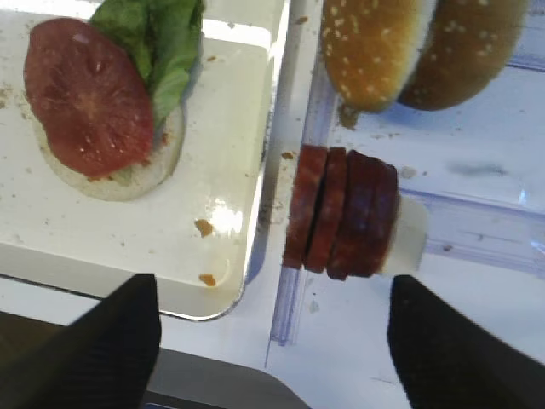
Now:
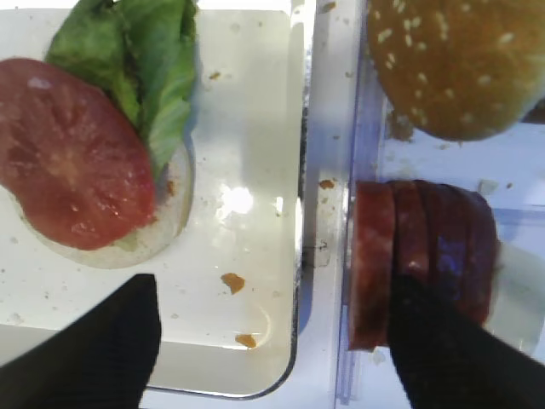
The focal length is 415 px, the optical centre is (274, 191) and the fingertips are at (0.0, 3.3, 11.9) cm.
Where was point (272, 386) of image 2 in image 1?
[222, 312]
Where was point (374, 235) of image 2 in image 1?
[307, 172]
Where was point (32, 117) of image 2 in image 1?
[70, 63]
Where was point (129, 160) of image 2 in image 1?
[137, 107]
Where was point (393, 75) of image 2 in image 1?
[331, 61]
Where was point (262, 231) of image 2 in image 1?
[232, 187]
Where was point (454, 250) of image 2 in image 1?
[364, 192]
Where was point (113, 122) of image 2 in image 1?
[130, 76]
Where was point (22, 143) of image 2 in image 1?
[57, 83]
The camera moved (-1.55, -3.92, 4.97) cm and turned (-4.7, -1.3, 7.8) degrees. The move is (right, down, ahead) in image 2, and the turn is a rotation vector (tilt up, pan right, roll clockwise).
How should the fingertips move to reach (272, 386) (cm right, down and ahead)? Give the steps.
Match in image 1: (222, 312)
Lens distortion: small
Corrected for the turn = (222, 312) rotated by (4.7, 1.3, -7.8) degrees = (247, 281)
Disparity in y = 281 - 386 = -105 px
Pixels from centre = 281 - 191 = 90 px
Depth = (focal length · move down - pixels from centre · move ahead) / disparity = (415 · (-3.92) - 90 · 4.97) / (-105) = (-1626.8 - 447.3) / (-105) = -2074.1 / (-105) = 19.8 cm
Right of the camera = (x - centre x) · depth / focal length = (272 - 274) · 19.8 / 415 = -0.1 cm
Down from the camera = (y - centre y) · depth / focal length = (386 - 191) · 19.8 / 415 = 9.3 cm
Offset = (right, down, depth) - fingertips = (-0.1, 9.3, 19.8) - (0.0, 3.3, 11.9) = (-0.1, 6.0, 7.9) cm
Between the fingers? no
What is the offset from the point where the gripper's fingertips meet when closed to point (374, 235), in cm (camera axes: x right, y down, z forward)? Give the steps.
Match in image 1: (307, 172)
Lens distortion: small
Corrected for the turn = (307, 172) rotated by (4.7, 1.3, -7.8) degrees = (312, 133)
Disparity in y = 133 - 235 = -102 px
Pixels from centre = 133 - 191 = -58 px
Depth = (focal length · move down - pixels from centre · move ahead) / disparity = (415 · (-3.92) - (-58) · 4.97) / (-102) = (-1626.8 - (-288.26)) / (-102) = -1338.54 / (-102) = 13.1 cm
Right of the camera = (x - centre x) · depth / focal length = (374 - 274) · 13.1 / 415 = 3.2 cm
Down from the camera = (y - centre y) · depth / focal length = (235 - 191) · 13.1 / 415 = 1.4 cm
Offset = (right, down, depth) - fingertips = (3.2, 1.4, 13.1) - (0.0, 3.3, 11.9) = (3.2, -1.9, 1.2) cm
Between the fingers? no
